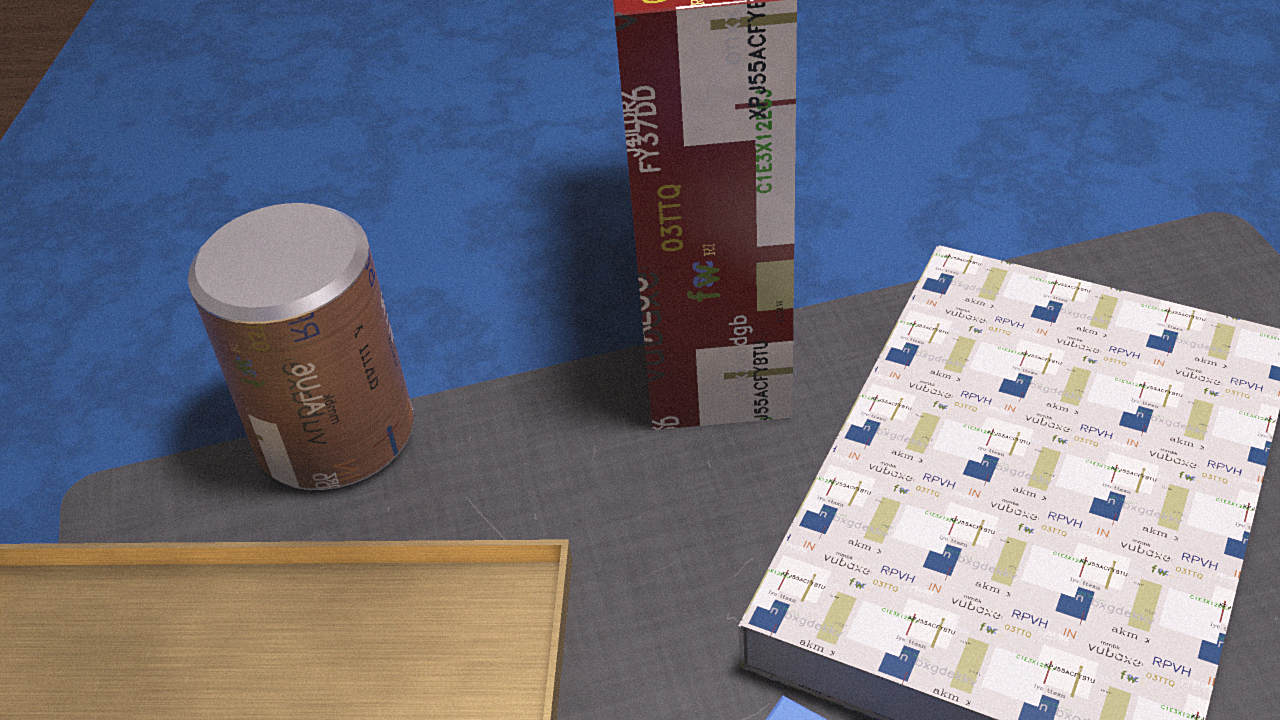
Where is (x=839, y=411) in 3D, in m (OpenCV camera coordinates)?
(0.091, 0.023, 0.634)

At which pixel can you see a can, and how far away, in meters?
(304, 343), 0.557 meters

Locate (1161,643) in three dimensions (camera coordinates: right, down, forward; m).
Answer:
(0.188, 0.102, 0.502)

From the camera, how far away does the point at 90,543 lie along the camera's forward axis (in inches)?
23.22

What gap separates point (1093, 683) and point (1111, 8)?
20.26 inches

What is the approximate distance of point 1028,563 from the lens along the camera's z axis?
1.742 ft

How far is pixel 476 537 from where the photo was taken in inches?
23.47

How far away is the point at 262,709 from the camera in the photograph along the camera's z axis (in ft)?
1.768

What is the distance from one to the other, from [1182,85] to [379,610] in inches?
21.41

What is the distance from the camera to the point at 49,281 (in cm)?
74.3

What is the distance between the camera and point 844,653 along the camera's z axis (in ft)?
1.667

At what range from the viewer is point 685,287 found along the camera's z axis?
57.3 cm

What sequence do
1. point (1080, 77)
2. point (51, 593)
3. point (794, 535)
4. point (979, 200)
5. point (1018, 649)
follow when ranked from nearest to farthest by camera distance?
point (1018, 649) → point (794, 535) → point (51, 593) → point (979, 200) → point (1080, 77)

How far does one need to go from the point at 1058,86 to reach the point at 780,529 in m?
0.367

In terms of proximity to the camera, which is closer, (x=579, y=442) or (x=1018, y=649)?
(x=1018, y=649)

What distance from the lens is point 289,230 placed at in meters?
0.579

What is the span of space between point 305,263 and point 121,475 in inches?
6.14

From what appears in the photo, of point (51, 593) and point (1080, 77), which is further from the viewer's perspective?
point (1080, 77)
